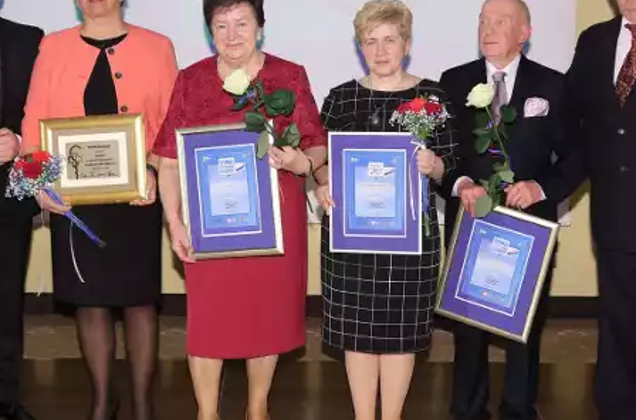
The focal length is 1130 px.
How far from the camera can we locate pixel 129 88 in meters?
4.10

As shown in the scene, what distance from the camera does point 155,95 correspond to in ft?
13.6

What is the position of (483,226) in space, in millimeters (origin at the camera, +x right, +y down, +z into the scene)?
(591, 58, 4051)

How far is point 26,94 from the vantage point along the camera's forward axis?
14.1ft

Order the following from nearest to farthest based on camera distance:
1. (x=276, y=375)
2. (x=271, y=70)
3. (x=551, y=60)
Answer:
(x=271, y=70), (x=276, y=375), (x=551, y=60)

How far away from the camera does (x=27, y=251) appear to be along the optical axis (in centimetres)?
448

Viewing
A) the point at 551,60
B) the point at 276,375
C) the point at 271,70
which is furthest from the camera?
the point at 551,60

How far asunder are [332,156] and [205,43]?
8.92 feet

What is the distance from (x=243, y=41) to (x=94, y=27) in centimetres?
67

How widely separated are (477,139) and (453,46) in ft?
8.19

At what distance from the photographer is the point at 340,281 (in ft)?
13.1

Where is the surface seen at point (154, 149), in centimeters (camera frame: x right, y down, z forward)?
(-58, -21, 396)

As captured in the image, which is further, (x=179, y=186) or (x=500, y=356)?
(x=500, y=356)

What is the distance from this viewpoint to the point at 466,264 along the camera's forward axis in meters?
4.10

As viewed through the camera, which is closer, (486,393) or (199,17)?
(486,393)

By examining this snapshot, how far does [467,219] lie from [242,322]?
2.93ft

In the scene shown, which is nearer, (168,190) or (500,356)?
(168,190)

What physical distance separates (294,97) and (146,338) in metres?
1.20

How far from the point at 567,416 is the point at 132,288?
6.29ft

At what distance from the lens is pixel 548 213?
415 cm

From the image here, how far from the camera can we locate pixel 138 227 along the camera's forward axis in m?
4.21

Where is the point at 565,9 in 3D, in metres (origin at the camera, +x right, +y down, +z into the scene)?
(1.39, -1.12, 6.33)

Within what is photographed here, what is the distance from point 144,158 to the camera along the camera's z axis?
4065 millimetres
